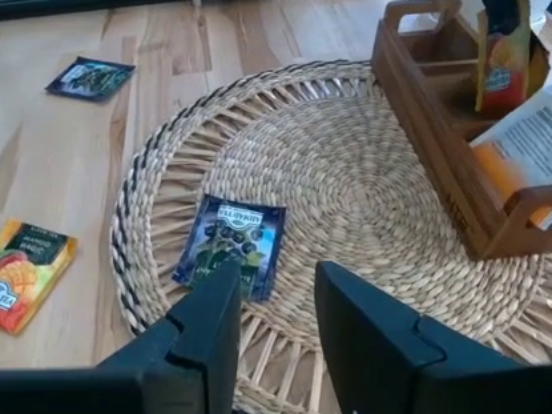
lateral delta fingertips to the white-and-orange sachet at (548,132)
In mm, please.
right 176 mm
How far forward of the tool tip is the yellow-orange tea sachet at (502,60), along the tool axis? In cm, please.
23.4 cm
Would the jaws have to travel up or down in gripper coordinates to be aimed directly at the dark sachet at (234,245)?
down
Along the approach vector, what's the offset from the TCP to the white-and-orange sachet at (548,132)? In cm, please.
17.0 cm
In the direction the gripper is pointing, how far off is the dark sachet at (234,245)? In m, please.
0.174 m
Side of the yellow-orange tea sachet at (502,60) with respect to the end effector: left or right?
right
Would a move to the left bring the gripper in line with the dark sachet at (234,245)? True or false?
true
